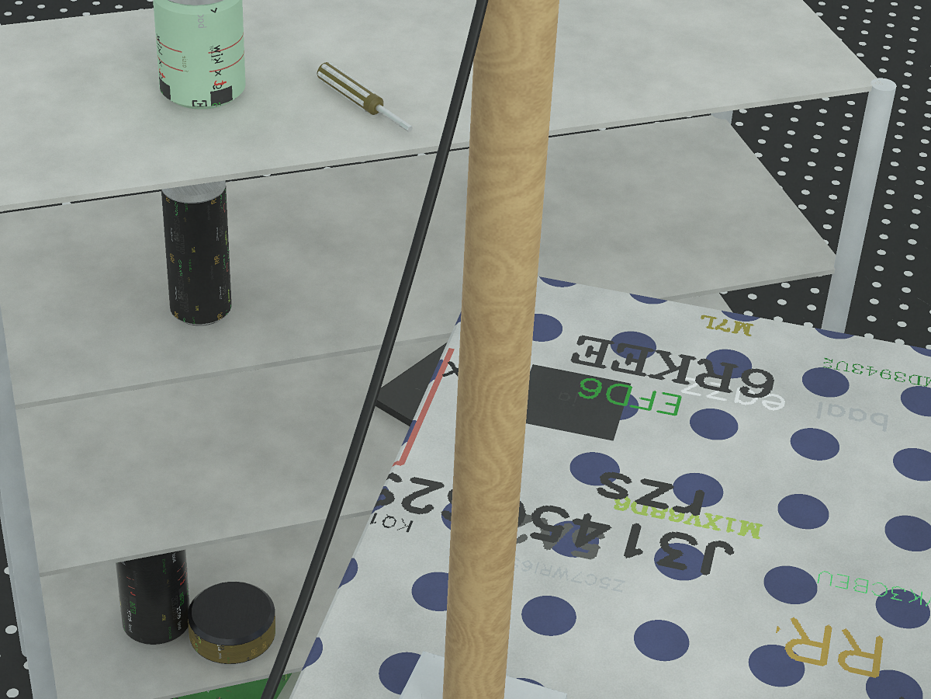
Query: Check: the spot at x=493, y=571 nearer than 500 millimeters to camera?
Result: no
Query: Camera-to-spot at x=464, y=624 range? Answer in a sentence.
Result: That's 771 millimeters.
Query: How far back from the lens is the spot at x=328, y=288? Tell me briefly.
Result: 1638 millimeters or so.
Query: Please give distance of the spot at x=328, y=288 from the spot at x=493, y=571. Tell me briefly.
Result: Around 909 millimeters.
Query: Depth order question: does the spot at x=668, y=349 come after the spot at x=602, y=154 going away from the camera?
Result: no
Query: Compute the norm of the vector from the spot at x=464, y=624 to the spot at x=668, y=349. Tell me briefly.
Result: About 338 millimeters.
